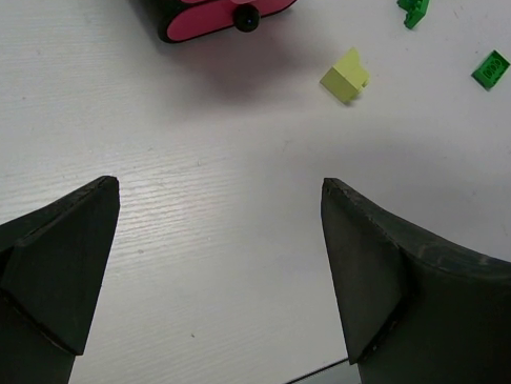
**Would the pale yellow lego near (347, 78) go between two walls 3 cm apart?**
no

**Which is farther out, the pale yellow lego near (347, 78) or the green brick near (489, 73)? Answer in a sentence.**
The green brick lies farther out.

